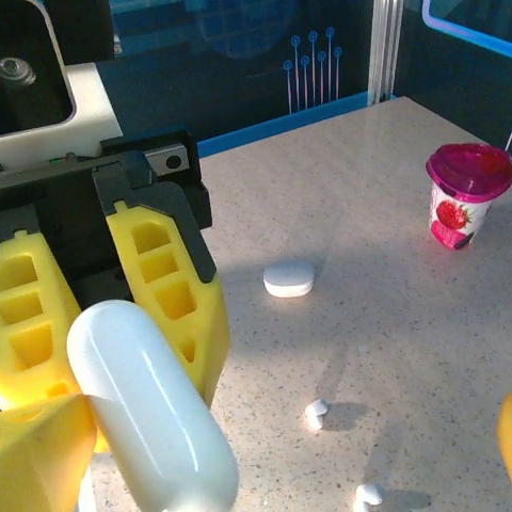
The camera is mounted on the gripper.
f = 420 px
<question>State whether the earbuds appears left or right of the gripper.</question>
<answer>Right, as far as I can tell.</answer>
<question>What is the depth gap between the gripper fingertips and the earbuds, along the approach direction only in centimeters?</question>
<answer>21.4cm ahead.</answer>
